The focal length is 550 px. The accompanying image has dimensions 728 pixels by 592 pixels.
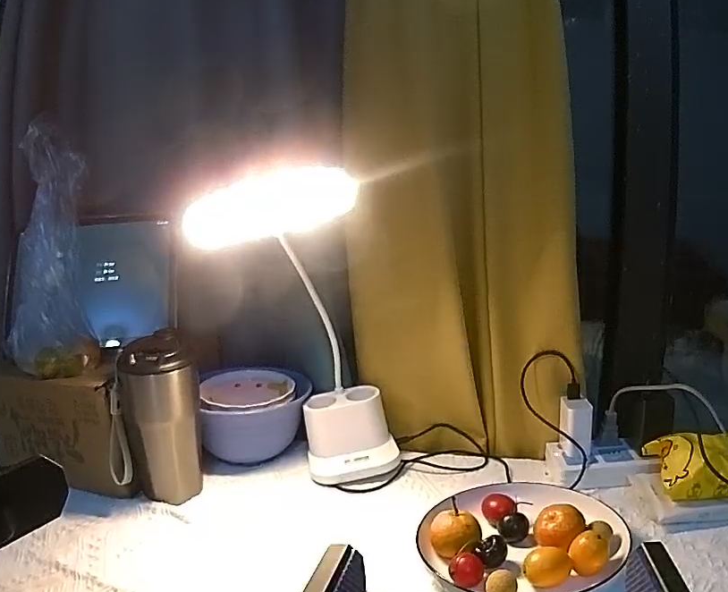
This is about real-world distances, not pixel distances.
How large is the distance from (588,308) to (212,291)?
1.580 feet

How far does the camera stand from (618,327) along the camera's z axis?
592 millimetres

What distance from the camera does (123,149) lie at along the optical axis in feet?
2.232

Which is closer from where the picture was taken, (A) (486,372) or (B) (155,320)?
(A) (486,372)

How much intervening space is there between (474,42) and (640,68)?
0.199 metres

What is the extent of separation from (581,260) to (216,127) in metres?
0.473

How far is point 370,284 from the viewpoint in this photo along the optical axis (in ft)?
2.027

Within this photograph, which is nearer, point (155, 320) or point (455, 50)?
point (455, 50)

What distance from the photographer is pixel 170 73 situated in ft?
2.144

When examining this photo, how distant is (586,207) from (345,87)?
0.302 m

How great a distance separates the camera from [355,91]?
0.560 meters

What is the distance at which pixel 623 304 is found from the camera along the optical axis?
1.925 feet

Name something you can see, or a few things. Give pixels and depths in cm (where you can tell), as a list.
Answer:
- steel tumbler (159, 417): 51.9 cm
- lit desk lamp (350, 449): 61.2 cm
- lilac bowl (252, 440): 60.2 cm
- white bowl (598, 574)

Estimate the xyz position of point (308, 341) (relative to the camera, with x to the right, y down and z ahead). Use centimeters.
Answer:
(-6.5, 5.0, 63.9)

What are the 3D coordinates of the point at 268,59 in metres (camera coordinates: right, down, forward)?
(-0.119, -0.270, 0.585)

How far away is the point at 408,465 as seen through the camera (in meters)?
0.607

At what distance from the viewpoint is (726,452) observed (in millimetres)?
426

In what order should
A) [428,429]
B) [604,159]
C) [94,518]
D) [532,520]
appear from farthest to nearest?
[428,429]
[604,159]
[94,518]
[532,520]
